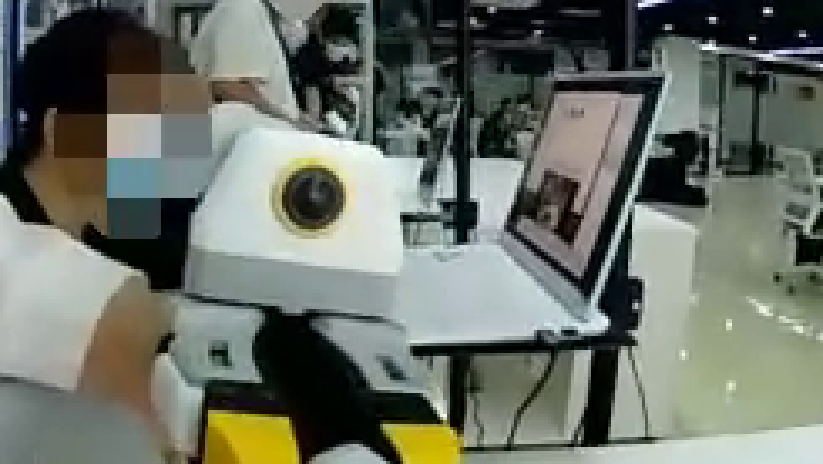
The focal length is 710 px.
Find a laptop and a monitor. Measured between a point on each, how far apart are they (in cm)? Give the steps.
Laptop: pixel (522, 284), depth ≈ 76.9 cm
Monitor: pixel (576, 196), depth ≈ 72.6 cm
Difference across the image ≈ 10.6 cm
Depth difference = 76.9 − 72.6 = 4.3 cm
Straight-line distance = √(difference across the image² + depth difference²) = √(10.6² + 4.3²) = 11.4 cm
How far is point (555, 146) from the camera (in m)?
0.822
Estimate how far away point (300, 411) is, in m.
0.222
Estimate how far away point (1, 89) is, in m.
2.360
